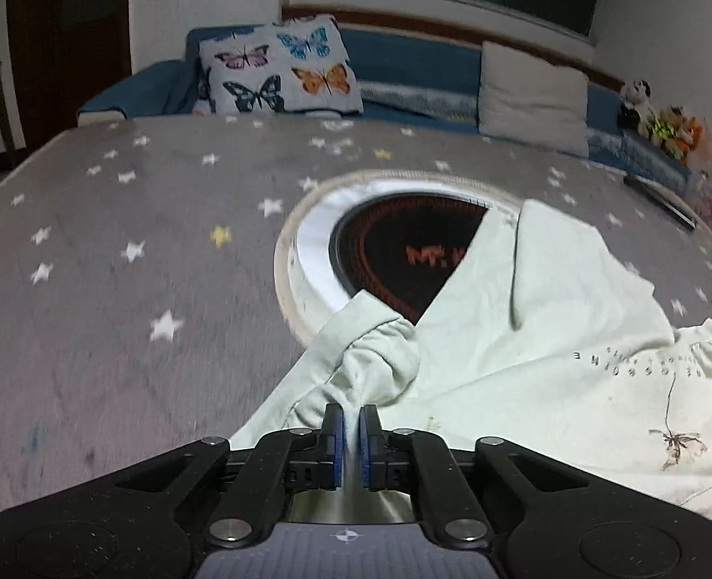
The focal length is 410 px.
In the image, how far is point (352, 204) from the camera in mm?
392

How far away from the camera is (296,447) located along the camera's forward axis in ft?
0.336

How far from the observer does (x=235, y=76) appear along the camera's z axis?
1.361 metres

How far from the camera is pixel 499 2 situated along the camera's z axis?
2.068 m

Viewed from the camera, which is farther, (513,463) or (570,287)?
(570,287)

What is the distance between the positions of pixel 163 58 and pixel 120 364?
6.785 ft

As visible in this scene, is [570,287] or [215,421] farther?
[570,287]

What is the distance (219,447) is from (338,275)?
0.223 meters

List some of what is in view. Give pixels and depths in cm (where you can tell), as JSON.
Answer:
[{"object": "round cooktop", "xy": [400, 255], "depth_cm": 33.7}, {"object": "blue sofa", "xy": [400, 61], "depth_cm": 165.8}, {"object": "pale green shirt", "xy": [552, 346]}, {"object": "plain pillow", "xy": [533, 89], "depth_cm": 159.8}, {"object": "butterfly pillow", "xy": [280, 73], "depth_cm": 140.5}, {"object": "star-patterned tablecloth", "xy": [91, 326], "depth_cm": 23.6}]

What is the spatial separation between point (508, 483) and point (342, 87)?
1.671 m

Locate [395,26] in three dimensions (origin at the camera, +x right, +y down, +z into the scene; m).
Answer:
(0.212, -1.404, 1.822)

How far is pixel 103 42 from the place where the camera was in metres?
1.545

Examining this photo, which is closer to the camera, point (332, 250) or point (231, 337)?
point (231, 337)

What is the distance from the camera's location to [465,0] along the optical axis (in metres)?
1.987

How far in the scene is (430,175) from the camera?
1.505ft

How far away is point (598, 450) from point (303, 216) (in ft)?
0.981

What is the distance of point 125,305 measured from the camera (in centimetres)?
25.5

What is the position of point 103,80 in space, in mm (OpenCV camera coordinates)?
(-1368, -1176, 1678)
